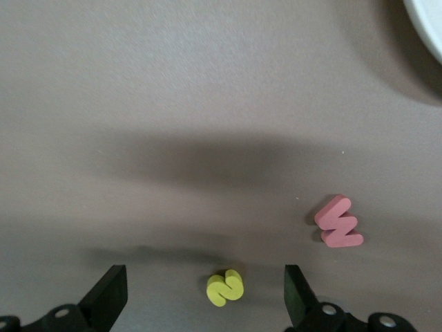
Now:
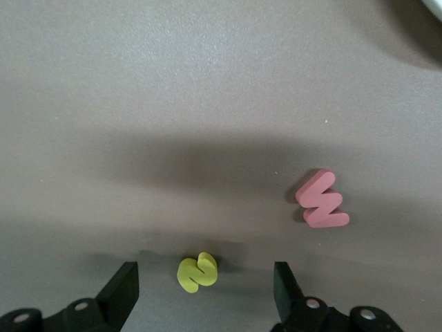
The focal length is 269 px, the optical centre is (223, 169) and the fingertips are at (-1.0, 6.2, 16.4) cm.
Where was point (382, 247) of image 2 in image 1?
[394, 263]
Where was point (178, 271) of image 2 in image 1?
[207, 287]
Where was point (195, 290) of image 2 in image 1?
[223, 304]
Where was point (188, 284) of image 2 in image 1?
[216, 299]
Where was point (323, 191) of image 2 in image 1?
[340, 215]
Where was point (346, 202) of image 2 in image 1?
[360, 224]
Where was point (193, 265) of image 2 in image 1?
[221, 281]
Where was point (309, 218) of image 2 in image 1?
[326, 239]
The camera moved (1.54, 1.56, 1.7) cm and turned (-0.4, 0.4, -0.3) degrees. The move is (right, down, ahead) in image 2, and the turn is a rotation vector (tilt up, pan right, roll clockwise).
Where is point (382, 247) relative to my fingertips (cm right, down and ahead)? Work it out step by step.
Same point in image 1: (394, 263)
Lens distortion: small, but the shift is too small to rely on once the turn is undone
Depth ≈ 17.2 cm
Right of the camera ≈ 10.4 cm
Down from the camera ≈ 5.1 cm
Offset = (right, down, depth) − fingertips = (10.4, 5.1, 17.2) − (-1.0, 6.2, 16.4) = (11.4, -1.1, 0.8) cm
Between the fingers? no
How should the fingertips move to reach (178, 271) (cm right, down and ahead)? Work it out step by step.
Same point in image 1: (207, 287)
Lens distortion: small
With the camera's turn undone = (207, 287) rotated by (0.4, -0.4, 0.3) degrees = (205, 285)
Parallax in x = 205 − 178 = 27 px
Pixels from centre = 205 − 223 = -18 px
Depth = (focal length × move right − pixels from centre × move ahead) / parallax = (269 × 1.54 − (-18) × 1.7) / 27 = (414.26 − (-30.6)) / 27 = 444.86 / 27 = 16.5 cm
Right of the camera = (x − centre x) × depth / focal length = (178 − 223) × 16.5 / 269 = -2.8 cm
Down from the camera = (y − centre y) × depth / focal length = (271 − 169) × 16.5 / 269 = 6.3 cm
Offset = (right, down, depth) − fingertips = (-2.8, 6.3, 16.5) − (-1.0, 6.2, 16.4) = (-1.8, 0.1, 0.1) cm
Between the fingers? yes
